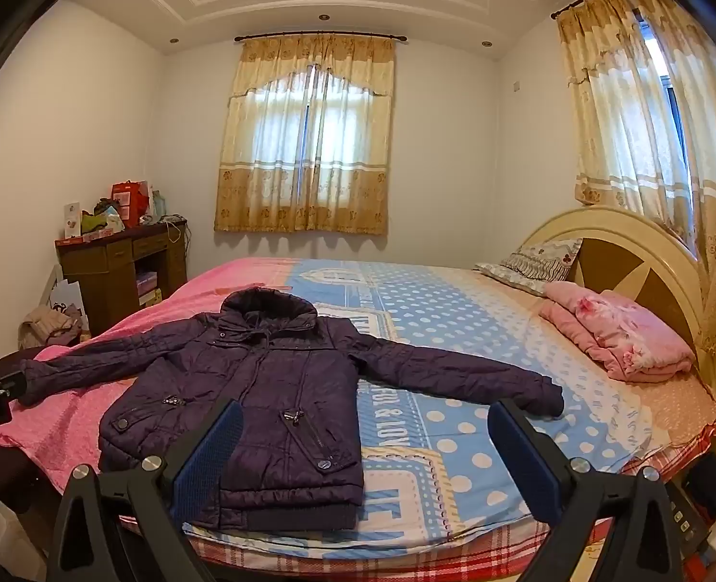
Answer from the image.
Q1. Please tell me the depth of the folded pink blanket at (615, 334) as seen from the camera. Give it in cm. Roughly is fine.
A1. 55 cm

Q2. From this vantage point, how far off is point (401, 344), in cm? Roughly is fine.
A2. 64 cm

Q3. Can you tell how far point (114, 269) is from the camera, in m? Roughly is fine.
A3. 1.36 m

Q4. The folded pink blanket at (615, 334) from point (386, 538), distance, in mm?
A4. 748 mm

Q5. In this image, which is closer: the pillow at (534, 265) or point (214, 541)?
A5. Point (214, 541)

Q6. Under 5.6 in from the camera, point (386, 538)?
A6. Nope

